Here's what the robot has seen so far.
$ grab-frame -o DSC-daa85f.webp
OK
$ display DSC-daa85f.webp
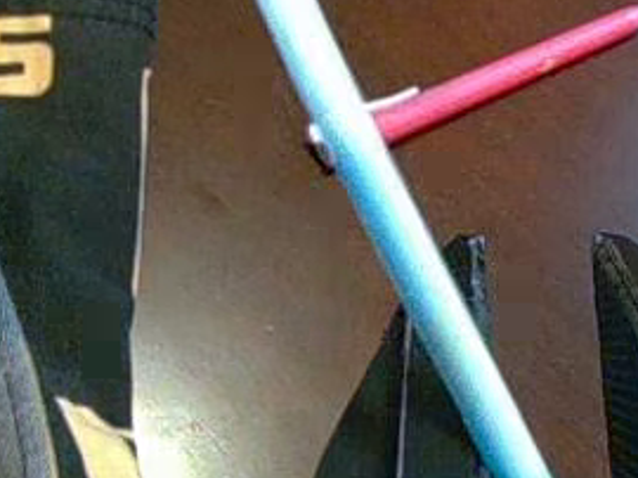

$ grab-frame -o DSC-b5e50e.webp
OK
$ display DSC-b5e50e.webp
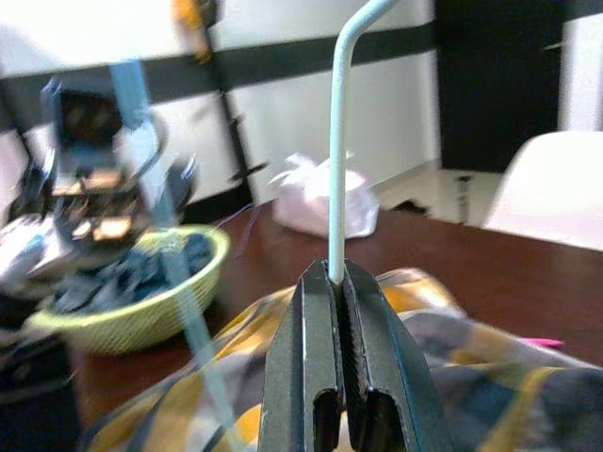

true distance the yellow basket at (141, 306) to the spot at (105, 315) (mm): 41
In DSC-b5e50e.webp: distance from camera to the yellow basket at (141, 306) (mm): 477
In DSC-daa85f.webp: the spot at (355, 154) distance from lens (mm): 72
